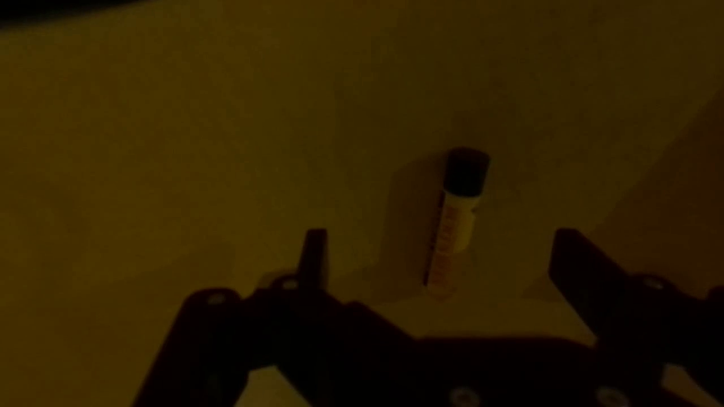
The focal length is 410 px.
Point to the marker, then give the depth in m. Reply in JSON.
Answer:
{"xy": [455, 222], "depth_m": 0.176}

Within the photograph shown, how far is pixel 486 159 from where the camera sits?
0.17 metres

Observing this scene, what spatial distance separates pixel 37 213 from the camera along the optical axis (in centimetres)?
19.4

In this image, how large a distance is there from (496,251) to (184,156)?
0.486ft

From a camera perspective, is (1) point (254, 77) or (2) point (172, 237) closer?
(1) point (254, 77)

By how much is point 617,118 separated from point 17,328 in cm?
31.6

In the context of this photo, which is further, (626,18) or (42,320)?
(42,320)

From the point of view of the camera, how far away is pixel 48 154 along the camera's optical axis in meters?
0.18

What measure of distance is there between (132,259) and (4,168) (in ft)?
0.22

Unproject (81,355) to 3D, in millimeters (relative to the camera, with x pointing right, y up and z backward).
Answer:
(-161, -86, -236)

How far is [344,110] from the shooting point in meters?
0.17

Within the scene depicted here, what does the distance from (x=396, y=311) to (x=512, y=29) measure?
0.462 feet

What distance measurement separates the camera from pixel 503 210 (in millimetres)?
188

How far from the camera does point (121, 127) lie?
0.17 metres

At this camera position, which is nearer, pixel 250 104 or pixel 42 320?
pixel 250 104

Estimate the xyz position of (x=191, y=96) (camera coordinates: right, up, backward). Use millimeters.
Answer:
(-70, 43, -167)

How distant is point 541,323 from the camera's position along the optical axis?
215 millimetres

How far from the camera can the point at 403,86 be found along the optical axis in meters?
0.16
